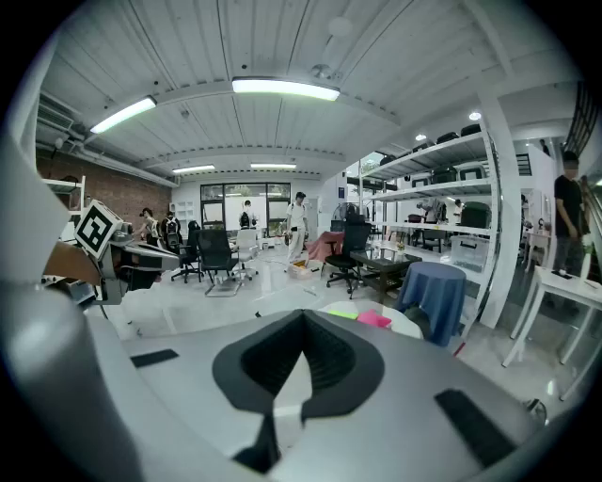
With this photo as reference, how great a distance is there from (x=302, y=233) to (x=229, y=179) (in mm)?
3984

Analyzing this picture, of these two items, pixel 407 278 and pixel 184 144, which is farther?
pixel 184 144

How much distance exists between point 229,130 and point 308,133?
165.7 centimetres

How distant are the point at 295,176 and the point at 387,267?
517.1cm

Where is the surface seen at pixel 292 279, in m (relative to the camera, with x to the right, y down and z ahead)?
(-0.229, 0.727, 2.566)

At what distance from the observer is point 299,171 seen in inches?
208.98

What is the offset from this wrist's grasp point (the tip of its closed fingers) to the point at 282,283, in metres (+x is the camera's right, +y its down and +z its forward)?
(-0.367, 0.703, 2.256)

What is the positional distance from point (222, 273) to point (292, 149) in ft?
11.272

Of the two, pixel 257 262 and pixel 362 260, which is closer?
pixel 362 260

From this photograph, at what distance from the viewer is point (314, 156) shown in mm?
3504

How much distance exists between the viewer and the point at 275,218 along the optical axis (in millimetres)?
5719

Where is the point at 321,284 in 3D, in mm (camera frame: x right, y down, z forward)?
(281, 755, 2315)

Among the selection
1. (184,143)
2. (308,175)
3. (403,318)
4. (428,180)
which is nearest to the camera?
(403,318)

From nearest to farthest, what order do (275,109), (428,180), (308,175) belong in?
(428,180) < (275,109) < (308,175)

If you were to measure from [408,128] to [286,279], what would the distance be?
11.450 ft

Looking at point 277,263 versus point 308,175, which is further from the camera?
point 308,175

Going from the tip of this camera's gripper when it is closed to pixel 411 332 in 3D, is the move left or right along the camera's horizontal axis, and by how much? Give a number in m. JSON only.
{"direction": "right", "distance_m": 0.820}

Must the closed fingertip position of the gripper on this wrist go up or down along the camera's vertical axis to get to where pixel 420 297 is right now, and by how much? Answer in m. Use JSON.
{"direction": "down", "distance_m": 0.393}

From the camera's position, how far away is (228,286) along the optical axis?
218.6 cm

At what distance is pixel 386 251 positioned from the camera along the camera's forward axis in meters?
1.720

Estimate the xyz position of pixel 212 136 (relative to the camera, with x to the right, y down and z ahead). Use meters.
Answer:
(-1.989, -2.236, 2.342)

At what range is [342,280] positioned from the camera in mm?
2454

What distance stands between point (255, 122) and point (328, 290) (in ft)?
10.751

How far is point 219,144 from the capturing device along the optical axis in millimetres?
2743

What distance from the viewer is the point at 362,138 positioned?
2.709m

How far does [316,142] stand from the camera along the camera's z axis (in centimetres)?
304.8

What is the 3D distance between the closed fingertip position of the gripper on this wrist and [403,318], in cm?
138.4
